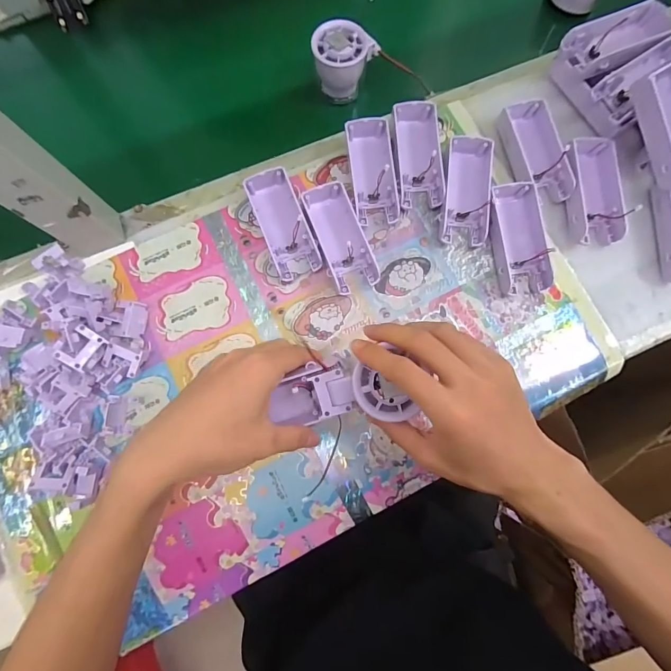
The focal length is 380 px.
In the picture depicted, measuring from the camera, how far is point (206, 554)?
34.1 cm

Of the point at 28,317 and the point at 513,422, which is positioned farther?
the point at 28,317

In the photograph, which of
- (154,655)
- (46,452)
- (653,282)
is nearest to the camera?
(46,452)

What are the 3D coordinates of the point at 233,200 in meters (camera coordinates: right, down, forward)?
(-0.107, -0.142, 0.396)

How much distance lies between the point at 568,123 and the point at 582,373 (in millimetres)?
278

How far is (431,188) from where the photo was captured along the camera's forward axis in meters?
0.396

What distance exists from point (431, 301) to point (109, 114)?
545 mm

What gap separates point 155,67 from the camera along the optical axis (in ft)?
1.805

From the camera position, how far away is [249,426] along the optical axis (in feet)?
0.797

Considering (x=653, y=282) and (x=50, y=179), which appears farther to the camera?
(x=653, y=282)

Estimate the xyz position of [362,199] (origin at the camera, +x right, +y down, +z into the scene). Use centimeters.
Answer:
(2.8, -14.1, 39.0)

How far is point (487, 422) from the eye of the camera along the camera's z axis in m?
0.237

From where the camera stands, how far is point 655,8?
39.0 centimetres

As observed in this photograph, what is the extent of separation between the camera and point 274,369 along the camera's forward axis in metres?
0.254

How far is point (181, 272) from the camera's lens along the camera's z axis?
379mm

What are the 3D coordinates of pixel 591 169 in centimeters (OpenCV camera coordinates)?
(27.4, -17.9, 40.6)

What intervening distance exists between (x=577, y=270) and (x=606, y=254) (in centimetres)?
3.2

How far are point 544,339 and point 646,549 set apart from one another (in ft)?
0.612

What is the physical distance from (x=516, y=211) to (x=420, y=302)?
0.141 metres

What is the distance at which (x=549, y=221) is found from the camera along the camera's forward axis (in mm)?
408

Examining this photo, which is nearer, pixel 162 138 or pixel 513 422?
pixel 513 422

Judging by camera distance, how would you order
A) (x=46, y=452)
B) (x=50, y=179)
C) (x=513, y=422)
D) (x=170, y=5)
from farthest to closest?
(x=170, y=5)
(x=46, y=452)
(x=50, y=179)
(x=513, y=422)

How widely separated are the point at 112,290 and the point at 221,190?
0.494 feet
